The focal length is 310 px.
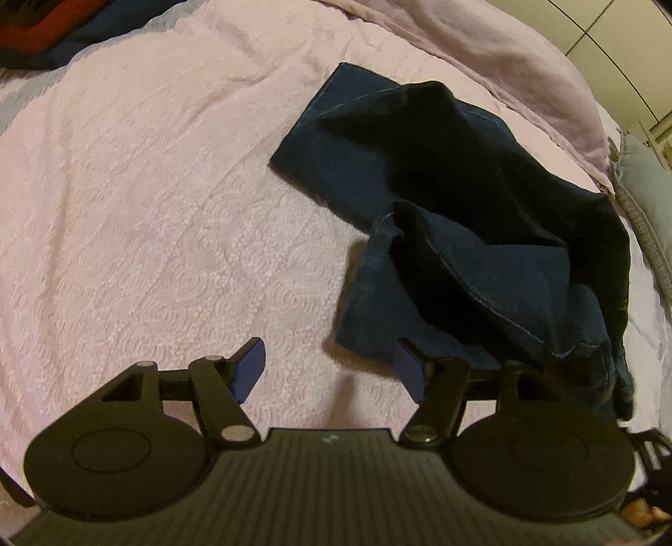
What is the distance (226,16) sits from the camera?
0.271 meters

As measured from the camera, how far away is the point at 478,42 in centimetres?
35.9

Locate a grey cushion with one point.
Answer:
(647,177)

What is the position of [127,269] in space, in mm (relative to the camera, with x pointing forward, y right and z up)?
(160, -124, 3)

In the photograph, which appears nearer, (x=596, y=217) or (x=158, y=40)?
(x=596, y=217)

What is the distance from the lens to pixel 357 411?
0.173 meters

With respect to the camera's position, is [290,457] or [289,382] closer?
[290,457]

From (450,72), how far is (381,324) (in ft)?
1.272

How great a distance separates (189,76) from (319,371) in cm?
28.0

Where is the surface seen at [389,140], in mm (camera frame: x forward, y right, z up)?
(219, 42, 101)

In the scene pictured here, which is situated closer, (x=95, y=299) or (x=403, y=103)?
(x=95, y=299)

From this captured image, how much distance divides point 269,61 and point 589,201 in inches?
13.19

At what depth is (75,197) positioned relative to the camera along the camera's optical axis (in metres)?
0.162

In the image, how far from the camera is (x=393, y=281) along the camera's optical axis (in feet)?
0.647

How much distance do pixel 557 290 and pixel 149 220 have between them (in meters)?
0.300

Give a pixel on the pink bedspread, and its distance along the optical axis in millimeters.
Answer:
(147, 211), 177 millimeters

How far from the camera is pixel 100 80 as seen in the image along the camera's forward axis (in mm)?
192

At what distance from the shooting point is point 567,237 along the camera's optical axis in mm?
212

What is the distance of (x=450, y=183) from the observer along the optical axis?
22.0cm

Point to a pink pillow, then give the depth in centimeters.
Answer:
(483,51), 36.6 centimeters
